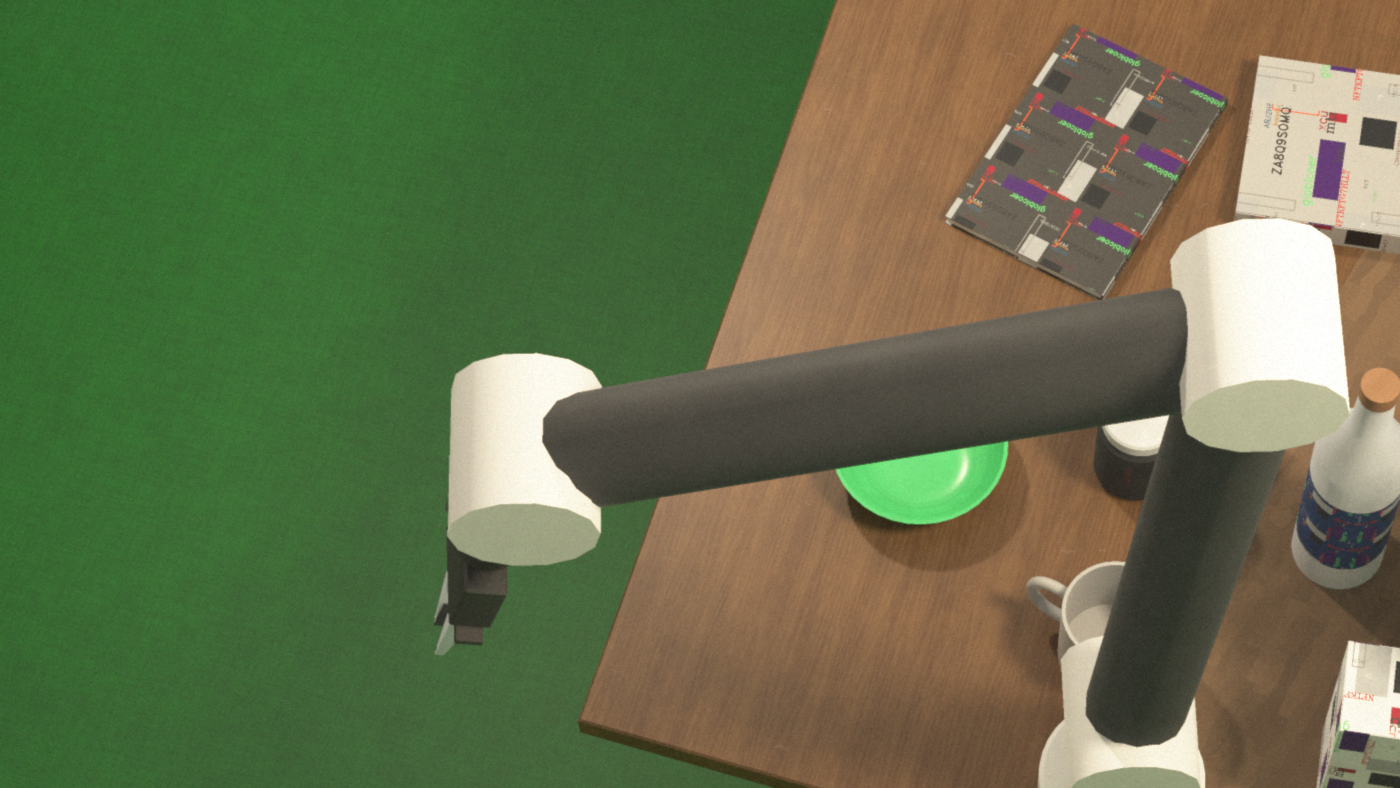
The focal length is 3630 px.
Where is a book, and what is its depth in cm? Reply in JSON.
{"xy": [1086, 162], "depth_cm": 319.7}
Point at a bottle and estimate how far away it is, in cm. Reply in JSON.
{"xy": [1352, 490], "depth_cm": 285.0}
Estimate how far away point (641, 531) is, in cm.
381.2
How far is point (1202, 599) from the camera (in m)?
2.505
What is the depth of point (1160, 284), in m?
3.153
